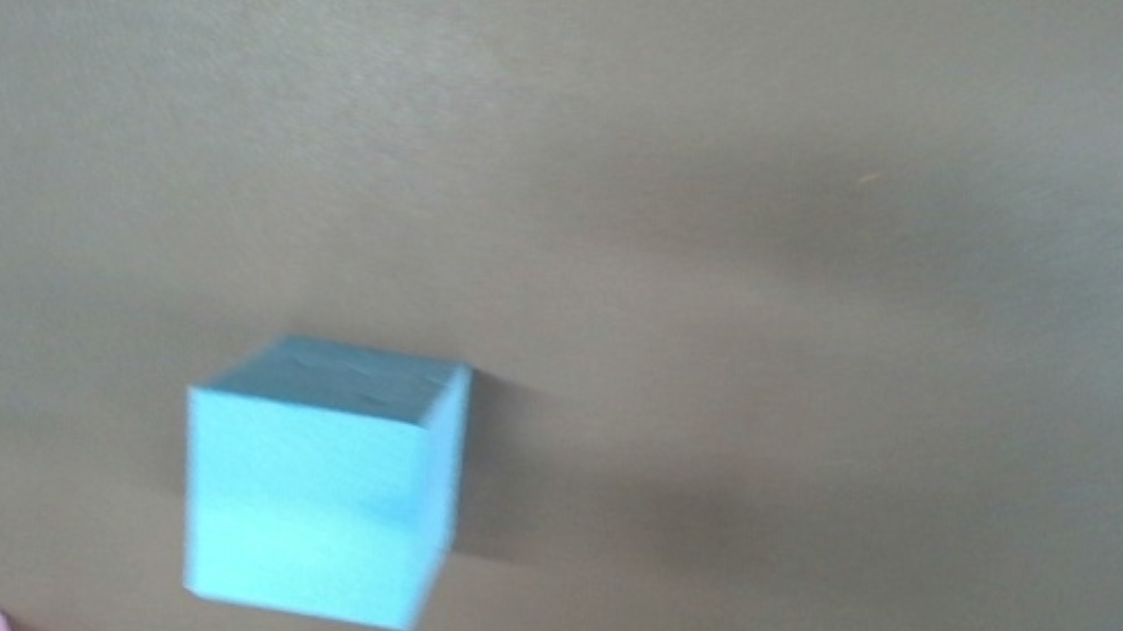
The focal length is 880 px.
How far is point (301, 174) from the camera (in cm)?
25.9
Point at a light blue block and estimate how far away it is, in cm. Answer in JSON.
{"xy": [323, 476], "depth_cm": 22.2}
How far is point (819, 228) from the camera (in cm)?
25.4
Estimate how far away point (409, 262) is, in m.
0.264
